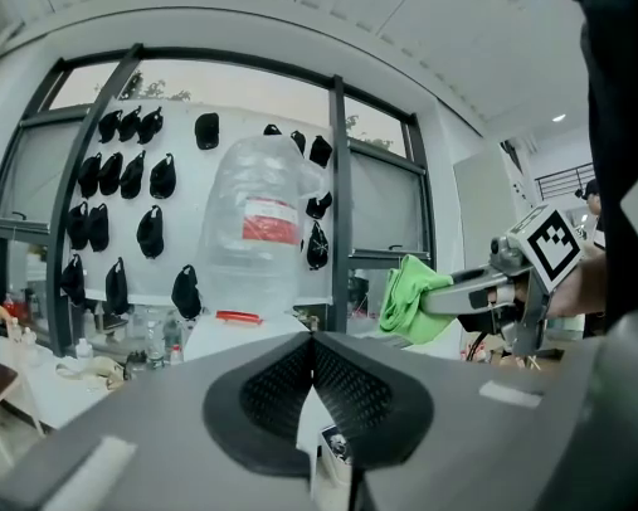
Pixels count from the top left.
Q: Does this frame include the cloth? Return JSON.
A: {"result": true}
